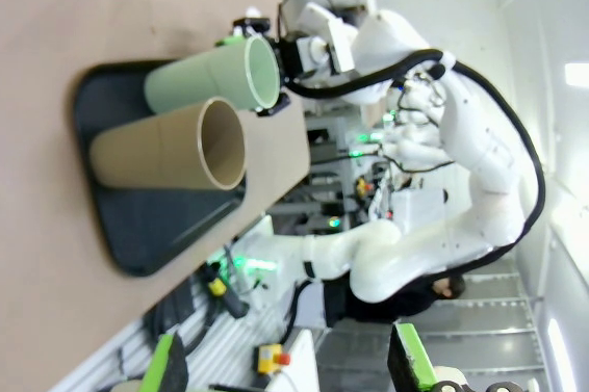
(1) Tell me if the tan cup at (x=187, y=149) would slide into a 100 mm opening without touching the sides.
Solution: Yes.
